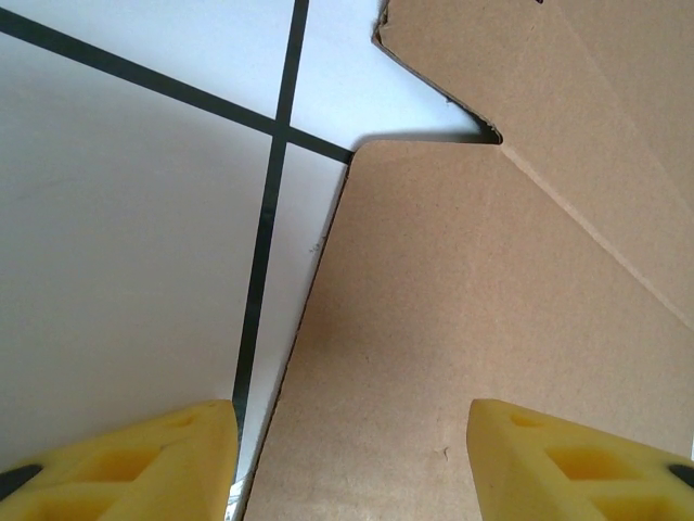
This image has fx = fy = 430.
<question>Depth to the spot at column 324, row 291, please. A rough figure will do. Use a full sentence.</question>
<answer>From the lens, the spot at column 324, row 291 is about 0.11 meters away.</answer>
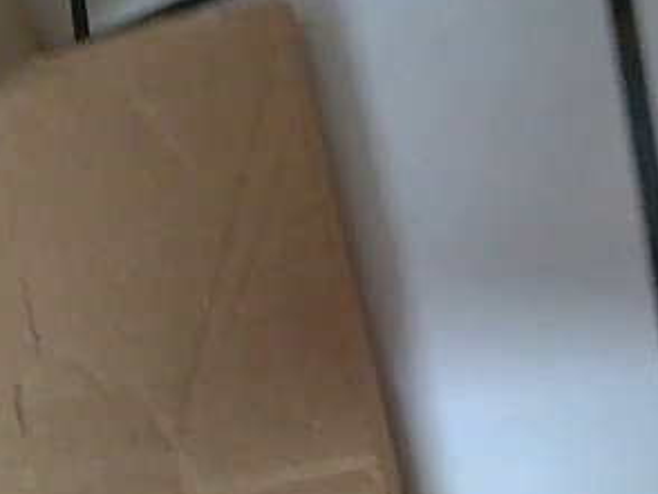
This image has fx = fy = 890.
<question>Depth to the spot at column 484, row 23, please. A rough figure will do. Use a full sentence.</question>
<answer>From the lens, the spot at column 484, row 23 is about 0.13 meters away.</answer>
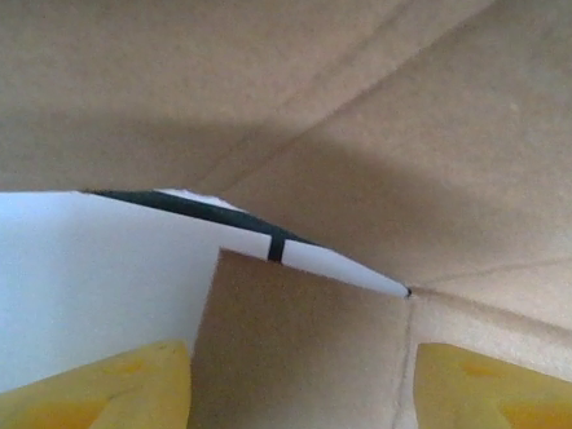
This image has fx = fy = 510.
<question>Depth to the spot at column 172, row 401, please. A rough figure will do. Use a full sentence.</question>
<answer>From the lens, the spot at column 172, row 401 is about 0.08 meters away.</answer>
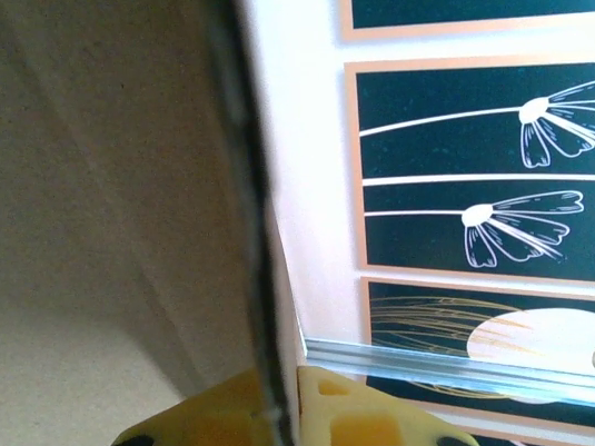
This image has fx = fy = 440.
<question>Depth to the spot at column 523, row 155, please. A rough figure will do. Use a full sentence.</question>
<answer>From the lens, the spot at column 523, row 155 is about 0.46 meters away.</answer>
